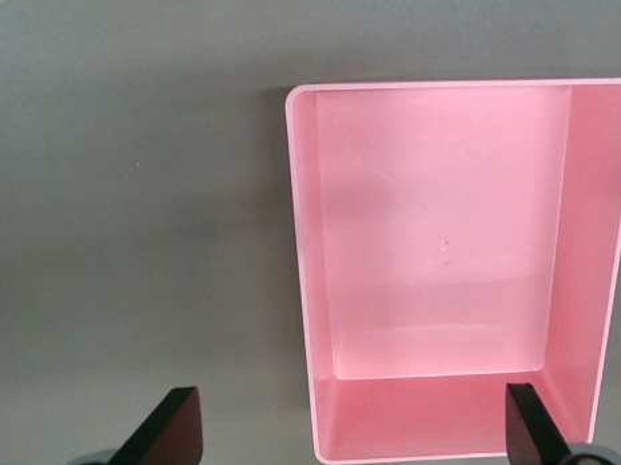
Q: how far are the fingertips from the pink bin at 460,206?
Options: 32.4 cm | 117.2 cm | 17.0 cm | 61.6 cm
32.4 cm
